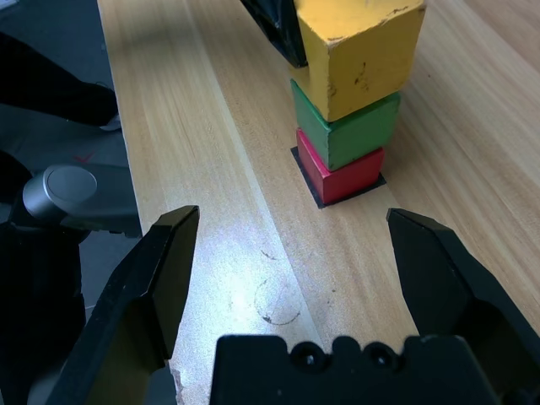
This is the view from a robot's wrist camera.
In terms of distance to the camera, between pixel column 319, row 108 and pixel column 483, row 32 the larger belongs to pixel column 483, row 32.
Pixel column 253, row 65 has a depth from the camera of 0.29 m.
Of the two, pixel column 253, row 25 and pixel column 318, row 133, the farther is pixel column 253, row 25.
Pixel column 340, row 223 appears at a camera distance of 0.22 m.
